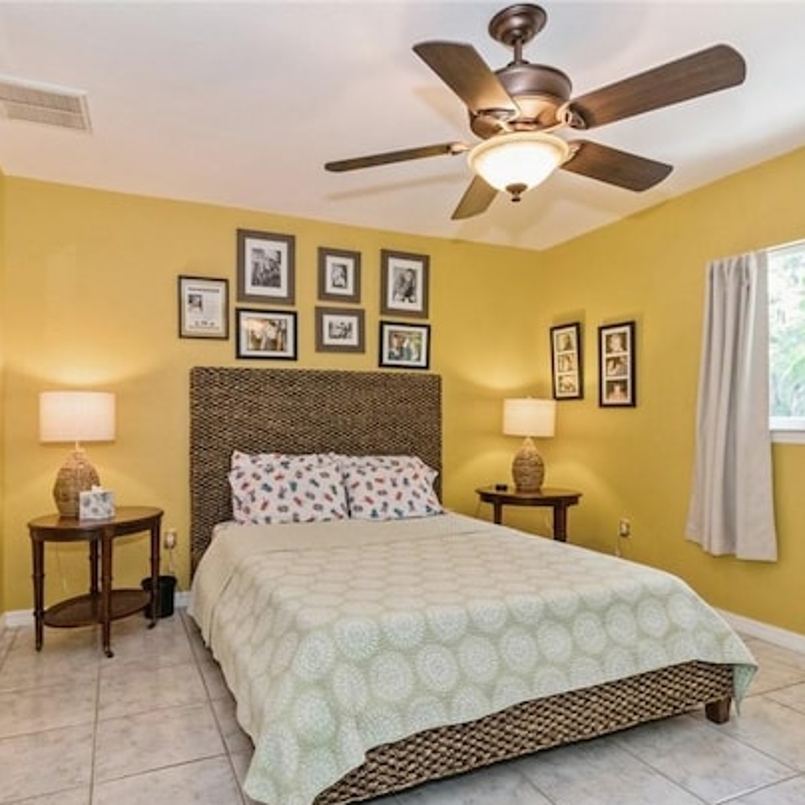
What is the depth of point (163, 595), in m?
3.52
